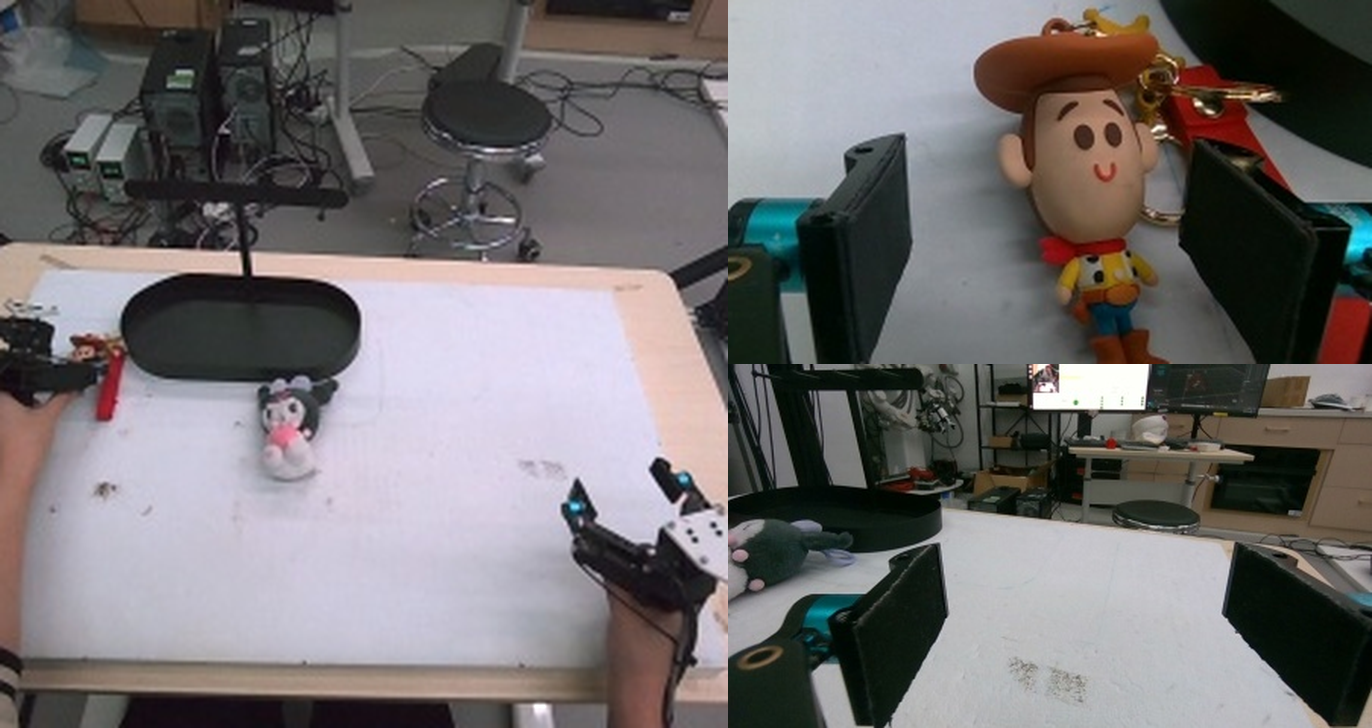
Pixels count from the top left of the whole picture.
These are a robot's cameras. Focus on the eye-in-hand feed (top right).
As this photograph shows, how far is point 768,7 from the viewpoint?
5.49 inches

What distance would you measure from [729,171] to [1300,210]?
12.4cm

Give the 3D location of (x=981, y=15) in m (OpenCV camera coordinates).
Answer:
(-0.020, -0.050, 0.142)

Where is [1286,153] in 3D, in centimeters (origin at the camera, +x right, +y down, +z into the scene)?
(5.8, -0.7, 12.8)

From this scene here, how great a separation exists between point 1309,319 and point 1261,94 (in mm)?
54

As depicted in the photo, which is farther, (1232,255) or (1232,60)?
(1232,60)

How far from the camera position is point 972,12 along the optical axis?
142mm

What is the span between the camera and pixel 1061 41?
95 mm

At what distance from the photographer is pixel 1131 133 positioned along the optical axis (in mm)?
105

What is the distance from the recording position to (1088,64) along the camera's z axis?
0.324 feet

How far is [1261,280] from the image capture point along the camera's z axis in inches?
2.87

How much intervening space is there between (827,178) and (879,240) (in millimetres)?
56

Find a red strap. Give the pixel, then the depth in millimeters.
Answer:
[1220,119], 122 millimeters

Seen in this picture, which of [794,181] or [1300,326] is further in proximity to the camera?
[794,181]

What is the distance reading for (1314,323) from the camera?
0.222 ft

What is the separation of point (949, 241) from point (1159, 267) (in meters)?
0.047

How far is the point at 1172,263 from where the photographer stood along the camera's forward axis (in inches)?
4.52

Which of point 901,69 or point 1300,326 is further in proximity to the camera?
point 901,69
